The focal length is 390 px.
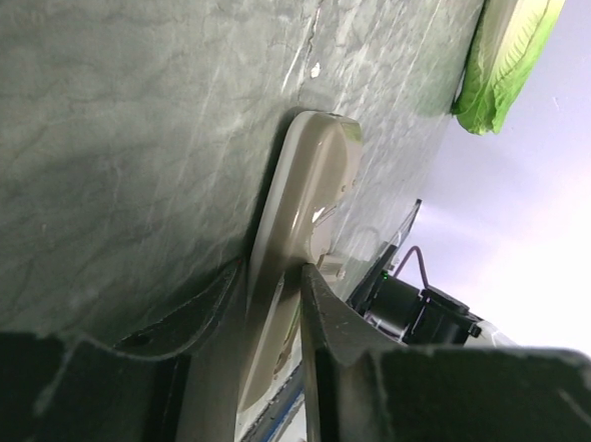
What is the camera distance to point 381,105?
239 millimetres

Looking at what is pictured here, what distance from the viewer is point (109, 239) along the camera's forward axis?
86mm

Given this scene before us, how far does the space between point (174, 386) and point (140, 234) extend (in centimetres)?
4.7

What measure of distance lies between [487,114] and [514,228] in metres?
0.259

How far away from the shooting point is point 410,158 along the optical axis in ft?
1.420

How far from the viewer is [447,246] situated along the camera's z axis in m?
0.785

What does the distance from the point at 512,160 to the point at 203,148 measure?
0.698m

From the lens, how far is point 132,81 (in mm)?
74

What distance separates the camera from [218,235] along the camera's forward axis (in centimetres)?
12.8

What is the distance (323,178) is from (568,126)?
2.140 feet

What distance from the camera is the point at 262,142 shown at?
12.9cm

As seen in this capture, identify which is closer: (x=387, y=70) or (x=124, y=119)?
(x=124, y=119)

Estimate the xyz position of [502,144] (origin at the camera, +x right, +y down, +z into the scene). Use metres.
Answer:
(0.353, -0.131, 0.670)

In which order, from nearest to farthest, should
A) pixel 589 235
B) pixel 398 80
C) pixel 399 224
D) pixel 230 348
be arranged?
pixel 230 348
pixel 398 80
pixel 399 224
pixel 589 235

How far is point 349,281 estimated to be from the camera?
1.335 feet

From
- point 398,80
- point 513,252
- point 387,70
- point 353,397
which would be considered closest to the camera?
point 353,397

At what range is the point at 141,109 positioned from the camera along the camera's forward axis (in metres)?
0.079

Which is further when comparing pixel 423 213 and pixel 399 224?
pixel 423 213

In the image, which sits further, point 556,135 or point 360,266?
point 556,135

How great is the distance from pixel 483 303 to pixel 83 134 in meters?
0.852

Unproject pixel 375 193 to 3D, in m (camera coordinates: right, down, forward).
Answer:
(0.068, -0.024, 0.339)

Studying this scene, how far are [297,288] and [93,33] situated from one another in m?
0.116

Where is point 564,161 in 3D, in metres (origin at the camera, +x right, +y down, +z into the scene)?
(0.436, -0.097, 0.636)
